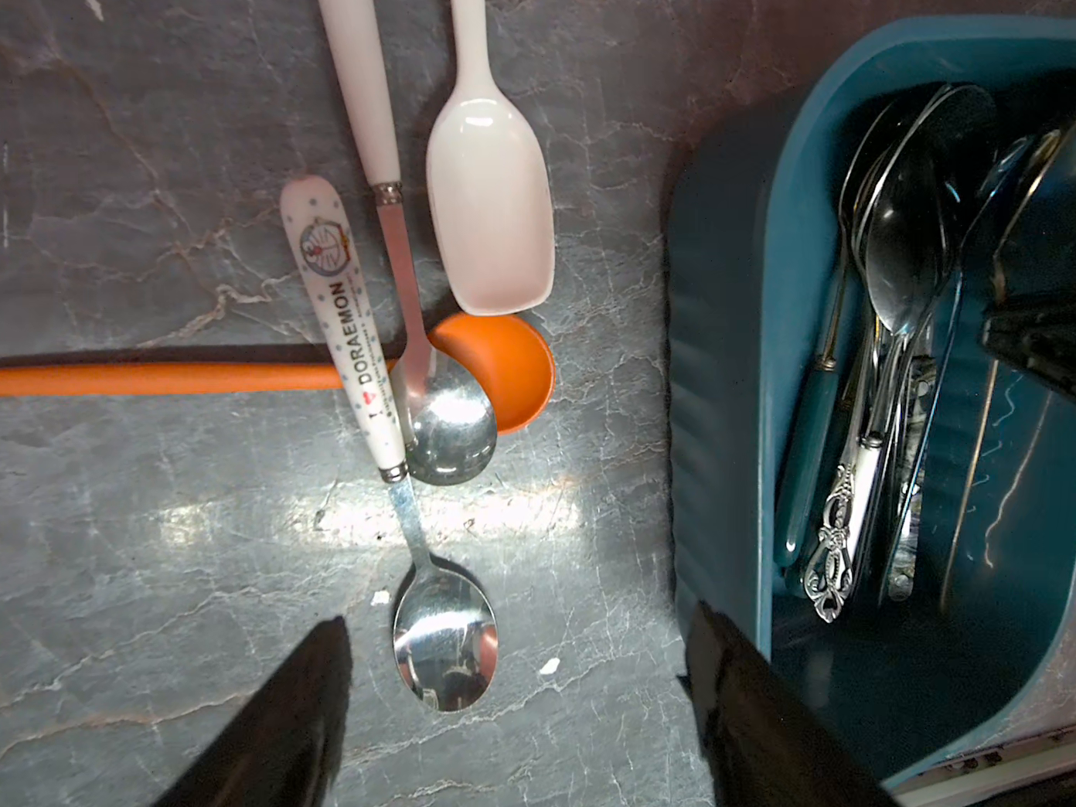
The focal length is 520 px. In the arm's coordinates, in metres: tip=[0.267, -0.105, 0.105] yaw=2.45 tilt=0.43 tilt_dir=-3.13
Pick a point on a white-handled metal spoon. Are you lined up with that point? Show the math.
White-handled metal spoon: at (453, 425)
Where the gripper would land: (439, 462)
Error right in the picture ≈ 0.004 m
Error up in the picture ≈ 0.012 m
Picture right, in the arm's axes = (cos(yaw), sin(yaw)) = (cos(2.45), sin(2.45)) = (-0.770, 0.638)
Picture up, in the arm's axes = (-sin(yaw), cos(yaw)) = (-0.638, -0.770)
Move = error right × picture right + error up × picture up = 0.004 × (-0.770, 0.638) + 0.012 × (-0.638, -0.770) = (-0.011, -0.007) m
Target = tip + move = (0.267, -0.105) + (-0.011, -0.007) = (0.256, -0.112) m
Distance to move = √((-0.011)² + (-0.007)²) = 0.013 m
Lined up (within 0.02 m)? 0.013 < 0.02, so yes
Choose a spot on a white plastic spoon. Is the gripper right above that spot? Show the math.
White plastic spoon: at (488, 224)
Where the gripper would land: (439, 462)
Error right in the picture ≈ 0.016 m
Error up in the picture ≈ 0.072 m
Picture right, in the arm's axes = (cos(yaw), sin(yaw)) = (cos(2.45), sin(2.45)) = (-0.770, 0.638)
Picture up, in the arm's axes = (-sin(yaw), cos(yaw)) = (-0.638, -0.770)
Move = error right × picture right + error up × picture up = 0.016 × (-0.770, 0.638) + 0.072 × (-0.638, -0.770) = (-0.058, -0.045) m
Target = tip + move = (0.267, -0.105) + (-0.058, -0.045) = (0.209, -0.150) m
Distance to move = √((-0.058)² + (-0.045)²) = 0.073 m
Lined up (within 0.02 m)? 0.073 ≥ 0.02, so no
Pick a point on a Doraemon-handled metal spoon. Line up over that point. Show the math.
Doraemon-handled metal spoon: at (444, 651)
Where the gripper would land: (439, 462)
Error right in the picture ≈ -0.002 m
Error up in the picture ≈ -0.065 m
Picture right, in the arm's axes = (cos(yaw), sin(yaw)) = (cos(2.45), sin(2.45)) = (-0.770, 0.638)
Picture up, in the arm's axes = (-sin(yaw), cos(yaw)) = (-0.638, -0.770)
Move = error right × picture right + error up × picture up = -0.002 × (-0.770, 0.638) + (-0.065) × (-0.638, -0.770) = (0.043, 0.049) m
Target = tip + move = (0.267, -0.105) + (0.043, 0.049) = (0.310, -0.056) m
Distance to move = √(0.043² + 0.049²) = 0.065 m
Lined up to begin with (within 0.02 m)? 0.065 ≥ 0.02, so no
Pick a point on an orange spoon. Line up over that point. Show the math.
Orange spoon: at (107, 375)
Where the gripper would land: (439, 462)
Error right in the picture ≈ -0.089 m
Error up in the picture ≈ 0.034 m
Picture right, in the arm's axes = (cos(yaw), sin(yaw)) = (cos(2.45), sin(2.45)) = (-0.770, 0.638)
Picture up, in the arm's axes = (-sin(yaw), cos(yaw)) = (-0.638, -0.770)
Move = error right × picture right + error up × picture up = -0.089 × (-0.770, 0.638) + 0.034 × (-0.638, -0.770) = (0.047, -0.083) m
Target = tip + move = (0.267, -0.105) + (0.047, -0.083) = (0.314, -0.188) m
Distance to move = √(0.047² + (-0.083)²) = 0.095 m
Lined up to begin with (within 0.02 m)? 0.095 ≥ 0.02, so no
